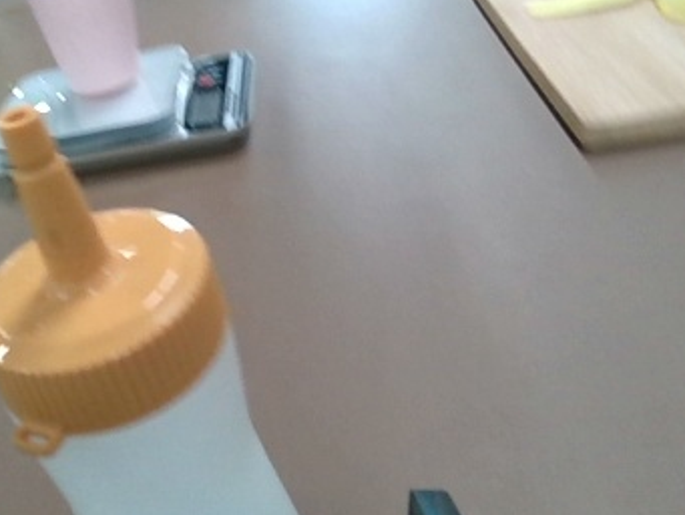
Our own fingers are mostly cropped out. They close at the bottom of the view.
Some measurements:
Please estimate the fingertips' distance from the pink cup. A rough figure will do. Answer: 0.45 meters.
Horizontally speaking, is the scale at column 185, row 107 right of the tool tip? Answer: No.
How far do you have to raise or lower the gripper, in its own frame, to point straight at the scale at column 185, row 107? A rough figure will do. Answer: Up: 0.09 meters.
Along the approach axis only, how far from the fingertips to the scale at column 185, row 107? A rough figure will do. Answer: 0.43 meters.
